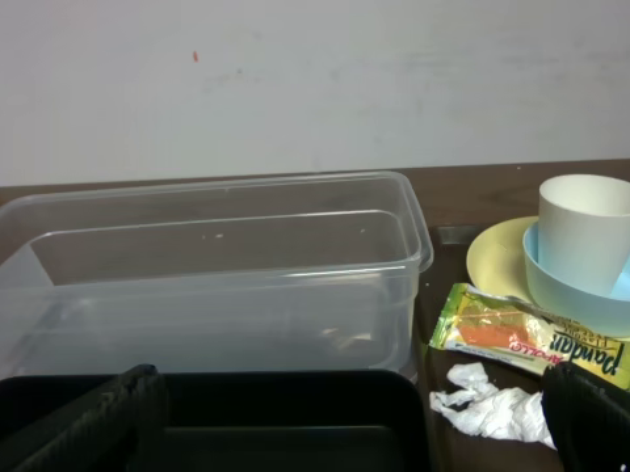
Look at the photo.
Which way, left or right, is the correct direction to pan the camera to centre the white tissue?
right
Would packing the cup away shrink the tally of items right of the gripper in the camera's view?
yes
